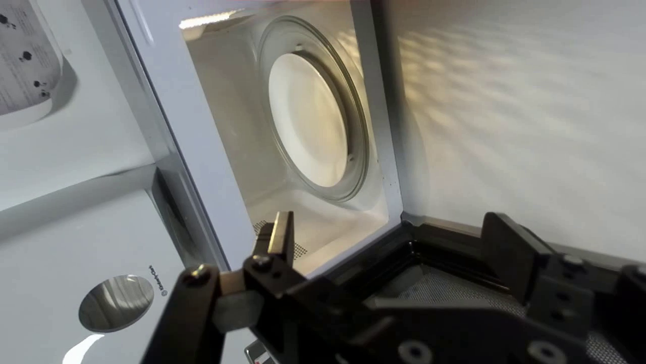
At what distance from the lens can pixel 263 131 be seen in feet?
2.040

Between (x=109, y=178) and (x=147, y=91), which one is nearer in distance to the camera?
(x=147, y=91)

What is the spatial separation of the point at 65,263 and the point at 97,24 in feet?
0.932

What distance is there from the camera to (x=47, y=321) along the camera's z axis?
40.3 centimetres

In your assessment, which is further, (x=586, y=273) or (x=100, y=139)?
(x=100, y=139)

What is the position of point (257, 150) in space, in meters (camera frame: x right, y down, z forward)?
(-0.110, -0.055, 0.623)

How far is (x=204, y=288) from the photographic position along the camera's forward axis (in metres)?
0.100

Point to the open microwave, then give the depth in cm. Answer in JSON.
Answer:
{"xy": [202, 117], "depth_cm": 29.5}

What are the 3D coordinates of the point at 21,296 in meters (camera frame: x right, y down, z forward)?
(-0.331, 0.128, 0.386)

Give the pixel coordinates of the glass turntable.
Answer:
[361, 146]

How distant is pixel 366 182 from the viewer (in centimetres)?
45.7

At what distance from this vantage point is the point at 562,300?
87 mm

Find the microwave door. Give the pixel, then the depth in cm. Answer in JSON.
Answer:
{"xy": [454, 283], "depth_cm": 36.1}

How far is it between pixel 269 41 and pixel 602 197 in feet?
1.407

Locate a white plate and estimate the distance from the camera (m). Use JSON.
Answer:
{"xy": [307, 121], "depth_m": 0.502}

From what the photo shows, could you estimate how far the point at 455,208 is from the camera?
40.8 centimetres

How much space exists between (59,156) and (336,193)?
38.9cm

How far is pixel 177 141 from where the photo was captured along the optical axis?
0.288 m

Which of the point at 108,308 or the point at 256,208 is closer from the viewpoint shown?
the point at 108,308

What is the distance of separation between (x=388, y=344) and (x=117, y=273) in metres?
0.452

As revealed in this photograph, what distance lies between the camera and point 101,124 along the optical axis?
0.490 metres
